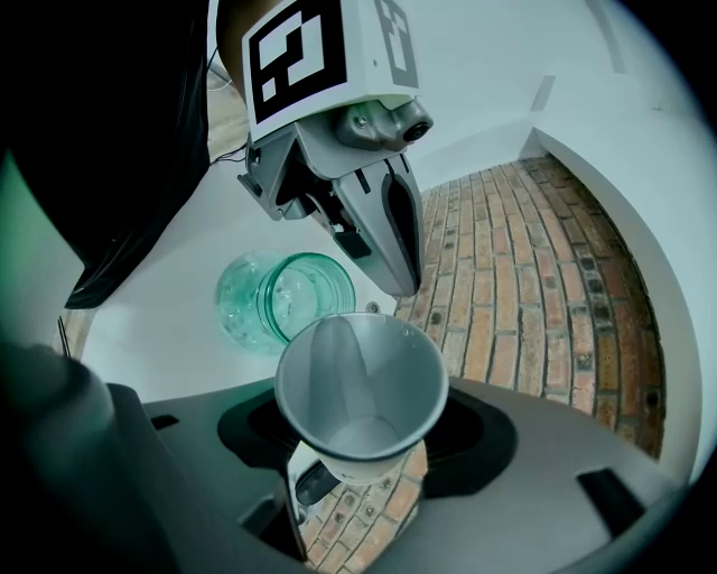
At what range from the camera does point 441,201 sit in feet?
2.522

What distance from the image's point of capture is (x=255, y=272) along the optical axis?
0.898 feet

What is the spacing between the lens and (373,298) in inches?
19.30

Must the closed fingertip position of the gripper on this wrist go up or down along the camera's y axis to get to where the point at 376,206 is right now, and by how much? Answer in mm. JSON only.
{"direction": "up", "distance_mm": 102}

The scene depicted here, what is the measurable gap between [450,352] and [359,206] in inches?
15.97

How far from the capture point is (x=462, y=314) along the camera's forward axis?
0.404 meters

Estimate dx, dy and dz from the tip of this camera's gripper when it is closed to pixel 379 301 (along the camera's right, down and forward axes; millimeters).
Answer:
(59, -22, 400)

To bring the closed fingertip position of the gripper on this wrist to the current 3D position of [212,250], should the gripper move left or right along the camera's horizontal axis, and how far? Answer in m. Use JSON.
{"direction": "left", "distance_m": 0.246}

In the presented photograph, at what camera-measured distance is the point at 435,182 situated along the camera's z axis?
2.904ft

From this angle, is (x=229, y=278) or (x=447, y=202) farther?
(x=447, y=202)

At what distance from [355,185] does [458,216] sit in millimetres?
724

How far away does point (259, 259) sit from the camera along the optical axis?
0.285 m

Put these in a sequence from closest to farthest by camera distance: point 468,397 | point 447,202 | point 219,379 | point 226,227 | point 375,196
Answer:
point 468,397 → point 375,196 → point 219,379 → point 226,227 → point 447,202

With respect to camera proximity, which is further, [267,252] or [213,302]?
[267,252]

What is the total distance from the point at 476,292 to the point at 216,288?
57.8 centimetres

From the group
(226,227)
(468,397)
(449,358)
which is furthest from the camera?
(449,358)

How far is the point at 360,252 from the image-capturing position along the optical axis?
0.110 metres

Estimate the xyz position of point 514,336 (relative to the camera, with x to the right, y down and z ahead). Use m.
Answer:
(0.333, 0.101, 0.290)

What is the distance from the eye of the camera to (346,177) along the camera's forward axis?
78 mm

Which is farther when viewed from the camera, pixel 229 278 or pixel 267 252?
pixel 267 252

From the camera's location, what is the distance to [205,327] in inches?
8.44

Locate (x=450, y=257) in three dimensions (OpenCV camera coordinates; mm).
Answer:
(303, -114, 534)

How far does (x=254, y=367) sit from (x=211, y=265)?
0.193 meters

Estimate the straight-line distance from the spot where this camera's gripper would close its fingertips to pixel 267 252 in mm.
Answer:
286

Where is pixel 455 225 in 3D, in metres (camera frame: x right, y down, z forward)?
(0.375, -0.260, 0.608)

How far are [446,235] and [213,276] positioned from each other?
2.349 ft

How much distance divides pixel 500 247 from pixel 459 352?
13.61 inches
